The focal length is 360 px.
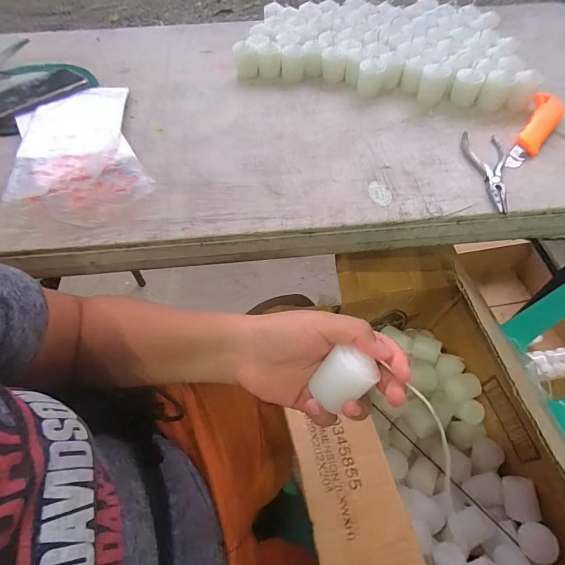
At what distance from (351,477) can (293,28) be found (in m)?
0.66

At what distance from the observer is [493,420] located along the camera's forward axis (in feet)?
1.67

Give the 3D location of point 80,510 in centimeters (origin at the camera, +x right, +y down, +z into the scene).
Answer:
(-12.4, 14.1, 22.3)

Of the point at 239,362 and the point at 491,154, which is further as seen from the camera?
the point at 491,154

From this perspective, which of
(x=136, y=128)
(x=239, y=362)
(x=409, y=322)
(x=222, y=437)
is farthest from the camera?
(x=409, y=322)

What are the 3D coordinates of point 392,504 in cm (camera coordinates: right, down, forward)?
(10.6, 21.4, 34.9)

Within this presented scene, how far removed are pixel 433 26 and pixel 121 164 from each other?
0.55 metres

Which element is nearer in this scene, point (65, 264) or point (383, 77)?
point (65, 264)

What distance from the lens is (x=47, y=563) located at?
0.640 feet

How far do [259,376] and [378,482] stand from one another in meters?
0.19

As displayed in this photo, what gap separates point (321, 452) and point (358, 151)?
1.192 ft

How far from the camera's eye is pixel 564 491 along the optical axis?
421mm

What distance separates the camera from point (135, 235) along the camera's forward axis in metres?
0.39

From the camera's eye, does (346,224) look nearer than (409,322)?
Yes

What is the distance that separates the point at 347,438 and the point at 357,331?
18.3 centimetres

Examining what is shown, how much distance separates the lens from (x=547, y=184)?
0.45 metres

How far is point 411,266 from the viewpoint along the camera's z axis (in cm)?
51.5

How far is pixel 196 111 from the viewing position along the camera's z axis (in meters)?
0.53

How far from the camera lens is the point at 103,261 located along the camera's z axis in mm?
398

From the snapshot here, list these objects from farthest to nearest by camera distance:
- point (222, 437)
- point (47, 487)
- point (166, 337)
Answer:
point (222, 437) → point (166, 337) → point (47, 487)

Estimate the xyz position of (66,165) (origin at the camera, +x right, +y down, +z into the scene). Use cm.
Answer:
(-25.6, -13.8, 42.9)

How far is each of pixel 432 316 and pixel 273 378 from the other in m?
0.41

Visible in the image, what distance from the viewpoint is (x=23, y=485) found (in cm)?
19.8
